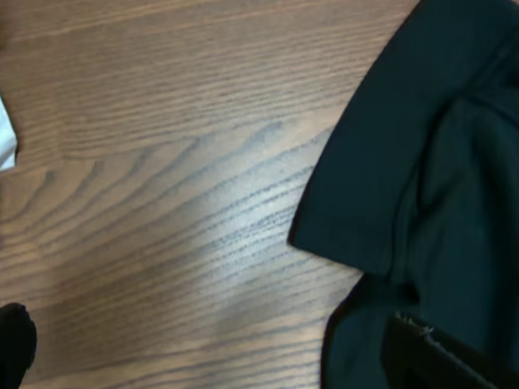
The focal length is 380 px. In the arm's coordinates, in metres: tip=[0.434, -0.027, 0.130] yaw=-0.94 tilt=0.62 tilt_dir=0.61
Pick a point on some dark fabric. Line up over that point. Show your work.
Dark fabric: at (439, 206)
Where the gripper would land: (203, 283)
Error right in the picture ≈ 0.146 m
Error up in the picture ≈ 0.048 m
Picture right, in the arm's axes = (cos(yaw), sin(yaw)) = (cos(-0.94), sin(-0.94)) = (0.590, -0.808)
Picture up, in the arm's axes = (-sin(yaw), cos(yaw)) = (0.808, 0.590)
Move = error right × picture right + error up × picture up = 0.146 × (0.590, -0.808) + 0.048 × (0.808, 0.590) = (0.125, -0.090) m
Goal = tip + move = (0.434, -0.027) + (0.125, -0.090) = (0.559, -0.117) m
Length of the move = √(0.125² + (-0.090)²) = 0.154 m
Lined up to begin with (within 0.02 m)? 0.154 ≥ 0.02, so no
